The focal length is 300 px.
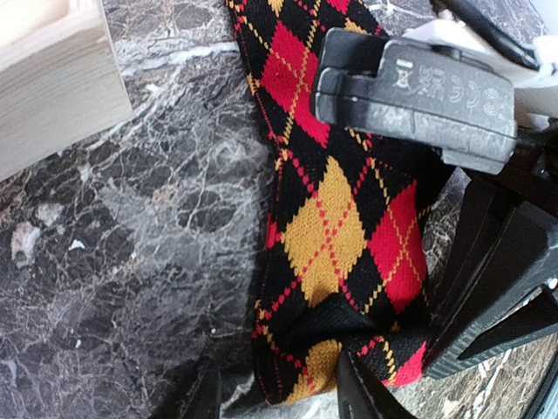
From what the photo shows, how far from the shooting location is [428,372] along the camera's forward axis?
0.323 ft

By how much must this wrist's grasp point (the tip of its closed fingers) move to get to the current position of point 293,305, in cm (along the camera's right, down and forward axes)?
(0.5, -2.1, 0.9)

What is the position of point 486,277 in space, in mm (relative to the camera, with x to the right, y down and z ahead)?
(74, 23, 83)

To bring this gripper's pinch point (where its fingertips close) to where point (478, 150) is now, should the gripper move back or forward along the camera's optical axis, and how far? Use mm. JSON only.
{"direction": "back", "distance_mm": 35}

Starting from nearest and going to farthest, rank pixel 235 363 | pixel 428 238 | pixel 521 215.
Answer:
1. pixel 521 215
2. pixel 235 363
3. pixel 428 238

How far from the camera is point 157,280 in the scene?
0.095m

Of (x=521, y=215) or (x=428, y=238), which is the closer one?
(x=521, y=215)

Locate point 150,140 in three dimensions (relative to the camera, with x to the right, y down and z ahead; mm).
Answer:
(-43, -25, 99)

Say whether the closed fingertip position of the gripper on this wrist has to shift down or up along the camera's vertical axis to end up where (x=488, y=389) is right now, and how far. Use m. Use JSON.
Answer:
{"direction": "down", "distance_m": 0.067}

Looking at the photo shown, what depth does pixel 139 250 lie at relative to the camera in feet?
0.310

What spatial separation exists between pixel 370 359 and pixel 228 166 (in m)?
0.085

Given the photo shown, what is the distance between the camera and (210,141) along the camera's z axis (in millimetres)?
105

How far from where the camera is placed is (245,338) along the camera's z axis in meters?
0.102

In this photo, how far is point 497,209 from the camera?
0.291 ft

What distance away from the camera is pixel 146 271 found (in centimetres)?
9.4

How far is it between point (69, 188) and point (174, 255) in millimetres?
45

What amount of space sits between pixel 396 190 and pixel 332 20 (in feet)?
0.269

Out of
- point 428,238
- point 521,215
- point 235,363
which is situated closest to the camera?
point 521,215

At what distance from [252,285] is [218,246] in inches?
0.73

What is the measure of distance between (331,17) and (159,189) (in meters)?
0.107

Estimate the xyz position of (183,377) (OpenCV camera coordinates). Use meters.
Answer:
(-0.032, 0.060, 0.094)

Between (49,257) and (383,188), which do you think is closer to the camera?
(49,257)

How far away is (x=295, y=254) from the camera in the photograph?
0.103m

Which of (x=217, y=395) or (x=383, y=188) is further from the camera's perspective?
(x=383, y=188)

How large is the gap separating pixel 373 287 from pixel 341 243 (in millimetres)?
24

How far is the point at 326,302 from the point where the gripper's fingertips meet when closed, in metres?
0.030

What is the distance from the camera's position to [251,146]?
109 mm
